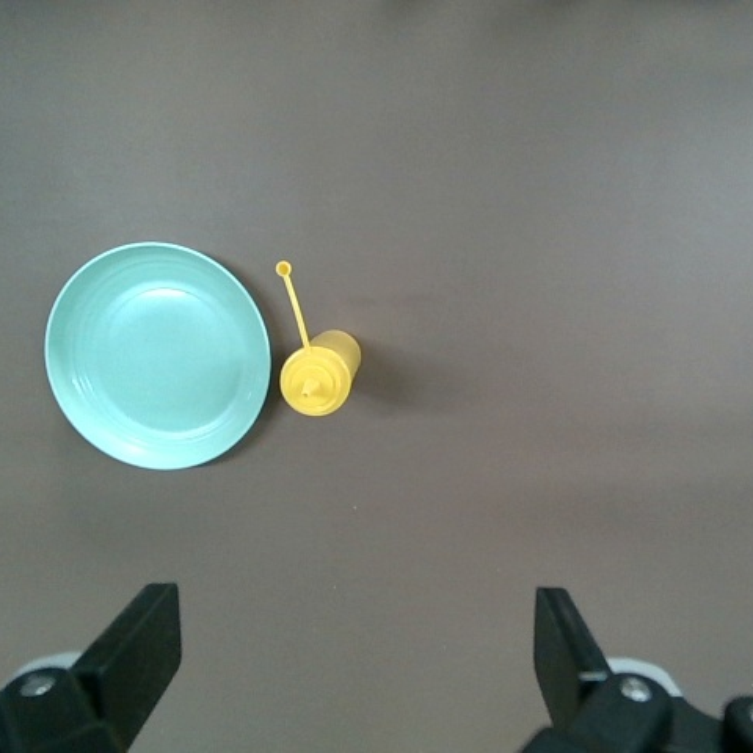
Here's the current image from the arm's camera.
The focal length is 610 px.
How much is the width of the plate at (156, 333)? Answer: 0.195 m
